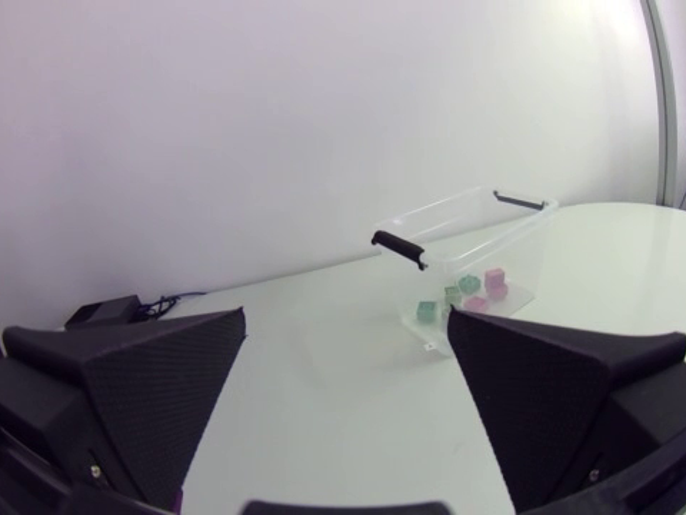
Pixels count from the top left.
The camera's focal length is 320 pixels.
> is pixel (256, 457) nearer to camera compared to pixel (585, 278)
(Y/N)
Y.
> Find which of pixel (566, 122) and pixel (230, 492) lies farther from the camera.
Pixel (566, 122).
> dist pixel (416, 23) to pixel (585, 278)? Use millimetres. A rough figure will do.
Roughly 686 mm.
